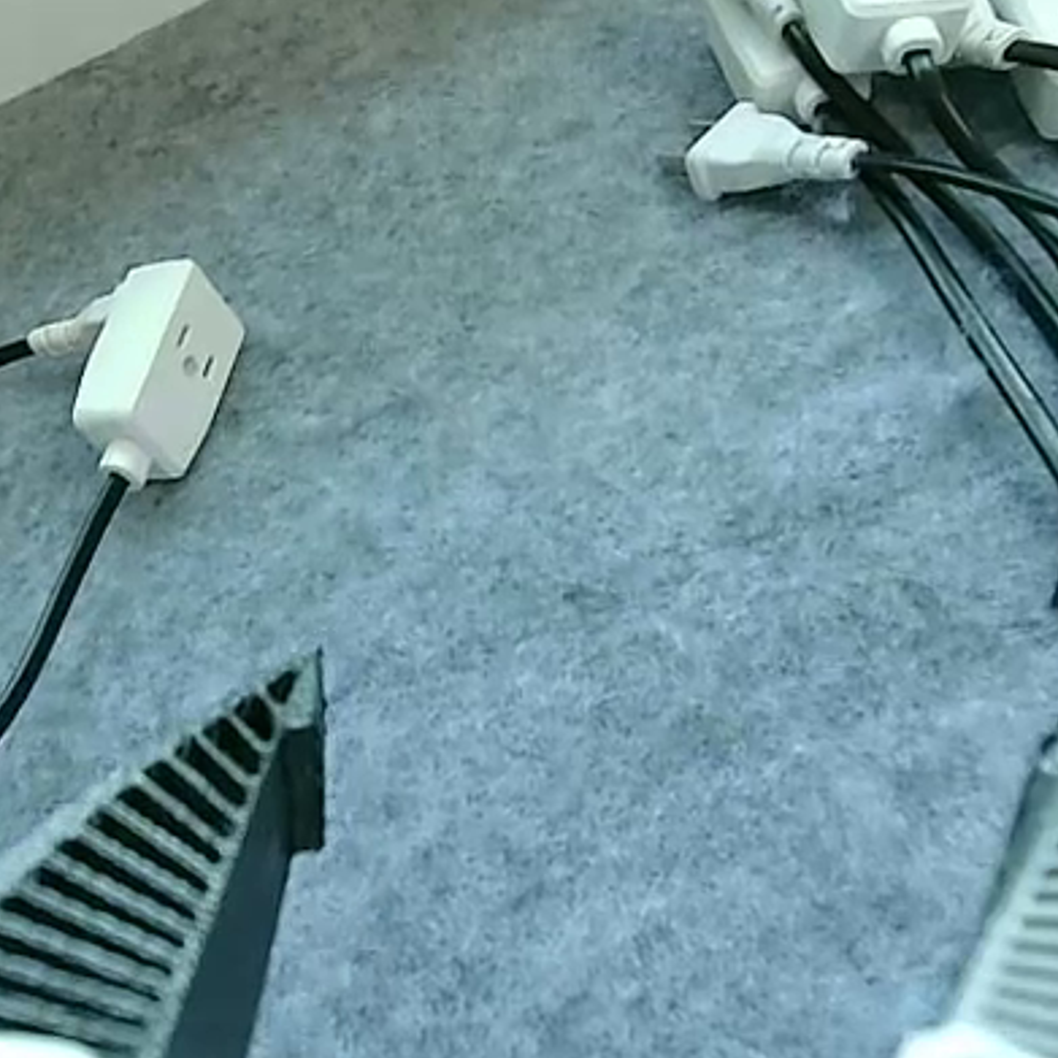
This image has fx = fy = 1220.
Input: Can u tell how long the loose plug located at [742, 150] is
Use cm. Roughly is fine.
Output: It's about 4 cm long.
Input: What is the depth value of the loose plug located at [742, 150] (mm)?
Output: Its depth is about 318 mm.
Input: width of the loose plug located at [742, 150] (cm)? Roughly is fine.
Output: Something like 2 cm.
